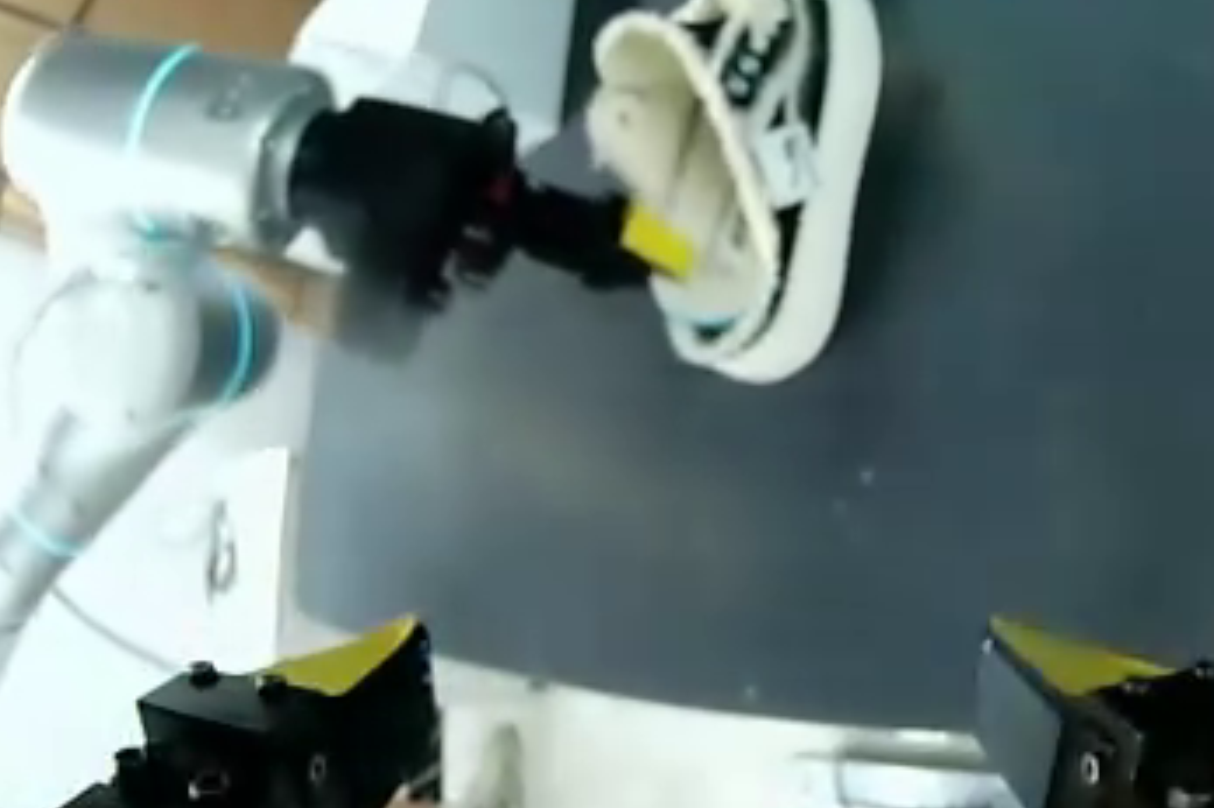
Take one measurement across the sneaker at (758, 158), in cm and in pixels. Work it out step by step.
Actual span ≈ 13.7 cm
Edges: (590, 134), (860, 173)
Span in the image = sqrt((860 - 590)^2 + (173 - 134)^2) = 273 px
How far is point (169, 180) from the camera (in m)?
0.269
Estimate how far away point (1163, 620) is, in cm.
23.3
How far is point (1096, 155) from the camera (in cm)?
28.9
